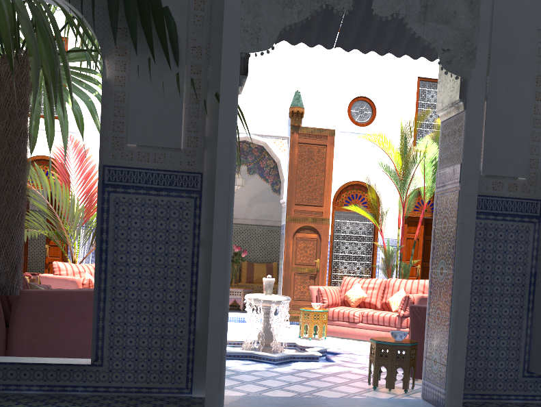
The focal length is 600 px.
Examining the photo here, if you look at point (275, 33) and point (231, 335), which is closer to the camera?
point (275, 33)

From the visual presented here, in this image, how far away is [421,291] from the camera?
6.40m

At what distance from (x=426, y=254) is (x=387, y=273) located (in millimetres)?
1175

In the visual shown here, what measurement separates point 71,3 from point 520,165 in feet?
7.82

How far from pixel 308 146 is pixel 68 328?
15.6 feet

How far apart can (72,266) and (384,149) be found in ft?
13.8

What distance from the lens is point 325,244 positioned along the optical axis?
772 centimetres

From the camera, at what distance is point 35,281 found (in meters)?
6.56

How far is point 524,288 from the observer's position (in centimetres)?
320

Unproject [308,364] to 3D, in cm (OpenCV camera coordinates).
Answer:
(30, 125, 458)

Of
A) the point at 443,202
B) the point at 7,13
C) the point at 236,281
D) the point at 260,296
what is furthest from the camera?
the point at 236,281

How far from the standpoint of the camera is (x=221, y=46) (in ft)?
10.1

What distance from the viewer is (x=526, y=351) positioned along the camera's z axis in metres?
3.17

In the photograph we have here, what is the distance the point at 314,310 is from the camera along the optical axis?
6.15m

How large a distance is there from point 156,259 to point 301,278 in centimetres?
487

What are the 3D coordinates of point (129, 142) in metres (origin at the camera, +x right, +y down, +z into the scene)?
(-0.67, -0.28, 2.95)

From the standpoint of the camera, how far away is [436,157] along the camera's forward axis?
706 centimetres

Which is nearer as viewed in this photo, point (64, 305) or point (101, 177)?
point (101, 177)

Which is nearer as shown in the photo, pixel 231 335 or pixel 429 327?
pixel 429 327

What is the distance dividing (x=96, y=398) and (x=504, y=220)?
2.29 meters

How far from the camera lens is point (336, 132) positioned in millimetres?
7944

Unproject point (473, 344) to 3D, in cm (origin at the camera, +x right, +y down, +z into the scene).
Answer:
(109, 75, 313)

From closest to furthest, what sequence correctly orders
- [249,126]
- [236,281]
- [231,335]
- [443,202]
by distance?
[443,202], [231,335], [249,126], [236,281]
